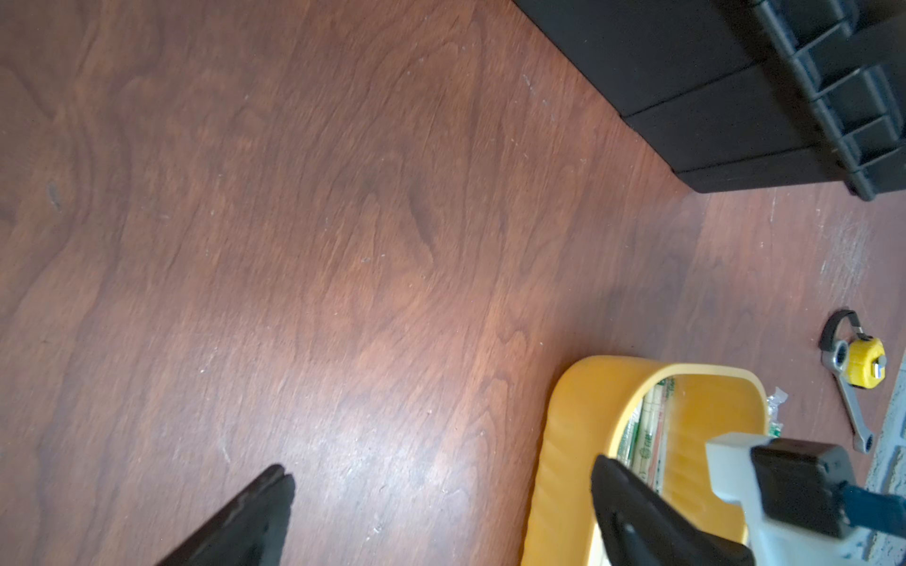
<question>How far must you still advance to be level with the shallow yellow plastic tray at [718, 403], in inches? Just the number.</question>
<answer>4.8</answer>
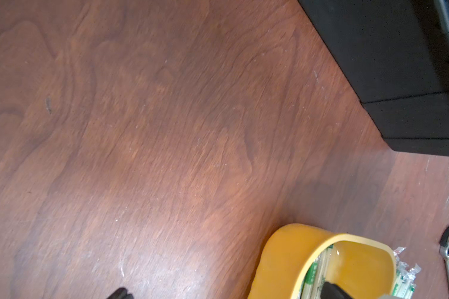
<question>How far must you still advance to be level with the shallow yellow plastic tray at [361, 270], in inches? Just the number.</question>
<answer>4.7</answer>
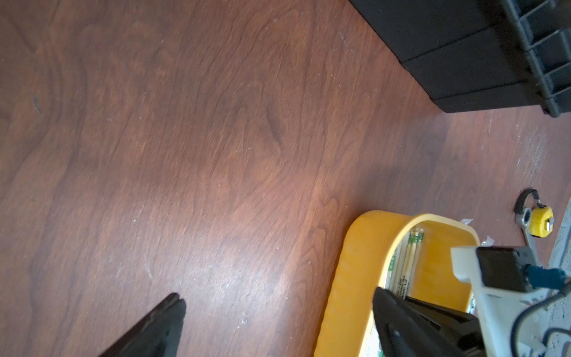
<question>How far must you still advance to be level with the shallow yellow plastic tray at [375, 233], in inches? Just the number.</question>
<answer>3.7</answer>
